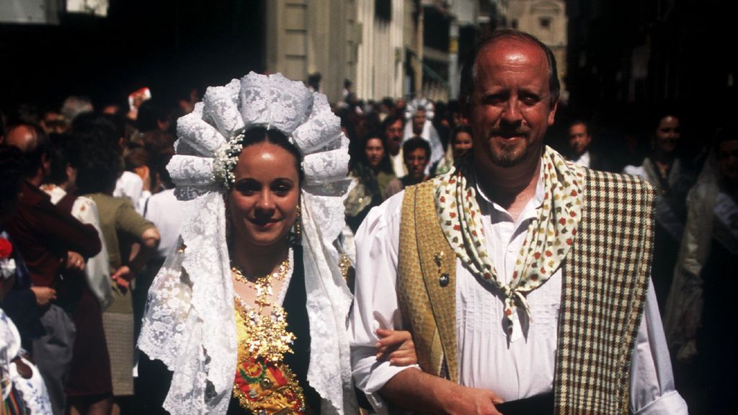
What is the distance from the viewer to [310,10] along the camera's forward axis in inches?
814

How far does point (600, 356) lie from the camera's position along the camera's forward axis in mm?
3352

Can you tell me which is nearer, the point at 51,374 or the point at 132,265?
the point at 51,374

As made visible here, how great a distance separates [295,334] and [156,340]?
44 centimetres

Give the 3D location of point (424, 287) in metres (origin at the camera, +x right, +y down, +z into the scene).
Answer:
(0.16, 0.23, 3.40)

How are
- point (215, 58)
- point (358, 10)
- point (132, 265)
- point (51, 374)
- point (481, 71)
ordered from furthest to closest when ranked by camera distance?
point (358, 10) → point (215, 58) → point (132, 265) → point (51, 374) → point (481, 71)

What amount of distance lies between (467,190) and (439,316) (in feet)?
1.27

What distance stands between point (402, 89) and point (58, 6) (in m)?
32.7

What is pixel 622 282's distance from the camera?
340cm

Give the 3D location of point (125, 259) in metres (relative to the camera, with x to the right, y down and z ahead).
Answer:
(-1.43, 0.30, 7.09)

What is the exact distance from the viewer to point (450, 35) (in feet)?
204

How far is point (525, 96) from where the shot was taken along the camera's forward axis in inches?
132

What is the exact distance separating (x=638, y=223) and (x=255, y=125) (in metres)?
1.25

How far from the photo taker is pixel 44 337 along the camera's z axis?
5934 mm

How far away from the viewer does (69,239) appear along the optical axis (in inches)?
240

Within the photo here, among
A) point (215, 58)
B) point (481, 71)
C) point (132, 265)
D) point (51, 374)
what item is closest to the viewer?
point (481, 71)

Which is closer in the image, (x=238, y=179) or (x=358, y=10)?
(x=238, y=179)

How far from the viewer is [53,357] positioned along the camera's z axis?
6.00m

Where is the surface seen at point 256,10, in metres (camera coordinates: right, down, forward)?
(-1.93, -3.40, 20.80)

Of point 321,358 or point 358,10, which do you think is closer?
point 321,358

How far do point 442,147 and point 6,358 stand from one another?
11.6m

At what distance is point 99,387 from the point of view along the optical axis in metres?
6.54

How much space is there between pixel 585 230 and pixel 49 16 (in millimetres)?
6373
